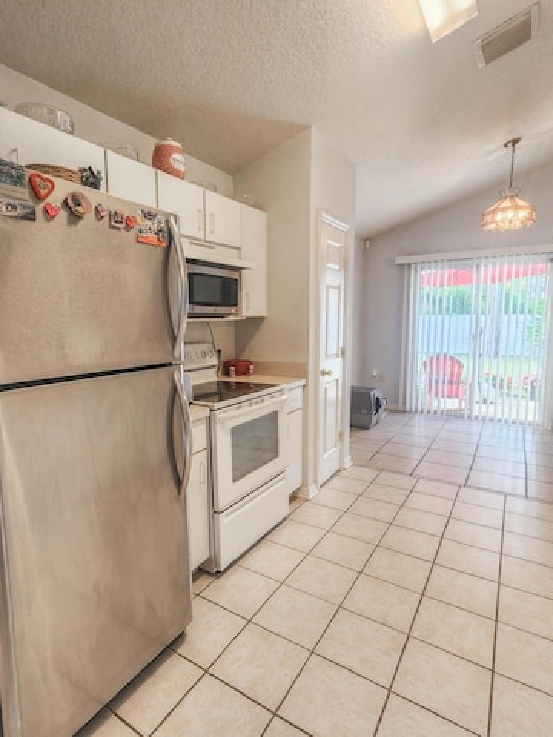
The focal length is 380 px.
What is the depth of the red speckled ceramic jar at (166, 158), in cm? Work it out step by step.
Endpoints: (168, 138), (168, 174)
Real size ≈ 18.9 cm
Size in the image = 174 - 138 = 36 px
Depth = focal length × real size / size in the image = 380 × 18.9 / 36 = 199.5 cm
